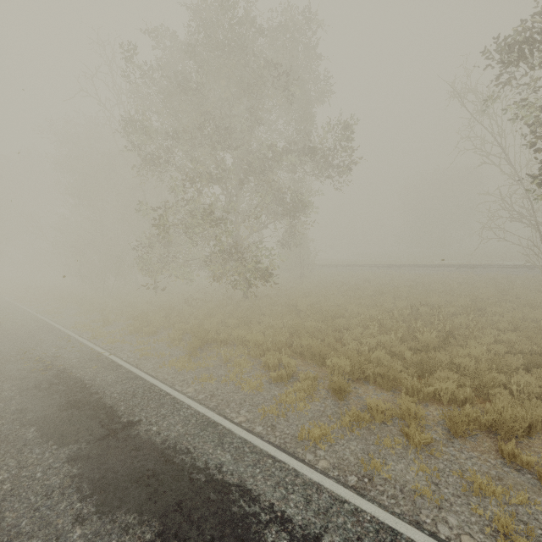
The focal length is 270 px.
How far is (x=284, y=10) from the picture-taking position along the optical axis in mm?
14172

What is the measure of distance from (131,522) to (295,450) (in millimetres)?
2647

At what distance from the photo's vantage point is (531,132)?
820 centimetres

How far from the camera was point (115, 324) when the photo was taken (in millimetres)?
14086

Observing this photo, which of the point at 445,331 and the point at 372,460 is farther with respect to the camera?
the point at 445,331

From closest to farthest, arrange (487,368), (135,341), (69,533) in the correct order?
1. (69,533)
2. (487,368)
3. (135,341)

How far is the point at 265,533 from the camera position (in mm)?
3352

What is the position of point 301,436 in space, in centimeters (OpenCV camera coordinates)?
(57, 315, 515)

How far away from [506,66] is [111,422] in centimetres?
1323

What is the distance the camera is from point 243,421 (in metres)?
5.81

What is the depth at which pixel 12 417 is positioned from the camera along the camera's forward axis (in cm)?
595

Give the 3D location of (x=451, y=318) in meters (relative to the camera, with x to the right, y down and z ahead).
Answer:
(7.72, 2.04, 11.58)

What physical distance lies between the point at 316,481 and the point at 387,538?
111 centimetres

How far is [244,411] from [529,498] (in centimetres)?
489

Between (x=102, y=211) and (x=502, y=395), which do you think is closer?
(x=502, y=395)

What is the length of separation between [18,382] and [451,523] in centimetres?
1032

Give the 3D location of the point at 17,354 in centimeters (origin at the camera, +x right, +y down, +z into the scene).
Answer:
(-920, 303, 983)

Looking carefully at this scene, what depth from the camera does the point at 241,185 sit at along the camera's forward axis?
13070 millimetres

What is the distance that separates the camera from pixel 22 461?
466cm

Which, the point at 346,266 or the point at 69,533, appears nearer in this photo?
the point at 69,533

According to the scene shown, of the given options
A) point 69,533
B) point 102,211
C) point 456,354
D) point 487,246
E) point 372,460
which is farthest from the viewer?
point 487,246

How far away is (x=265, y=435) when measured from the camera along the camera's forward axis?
210 inches
